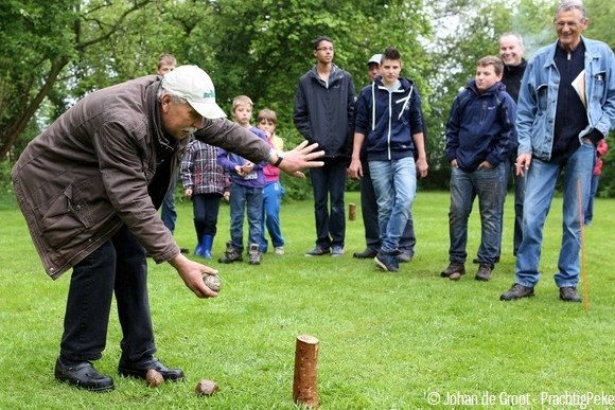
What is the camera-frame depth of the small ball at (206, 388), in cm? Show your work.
Edges: (195, 387), (218, 387)
Physical size across the view ≈ 12.2 cm
Apparent size = 218 − 195 = 23 px
Focal length ≈ 720 px
Depth = focal length × physical size / apparent size = 720 × 12.2 / 23 = 381.9 cm
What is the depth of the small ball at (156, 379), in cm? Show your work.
Edges: (145, 380), (164, 380)
Physical size across the view ≈ 10.5 cm
Apparent size = 164 − 145 = 19 px
Depth = focal length × physical size / apparent size = 720 × 10.5 / 19 = 397.9 cm
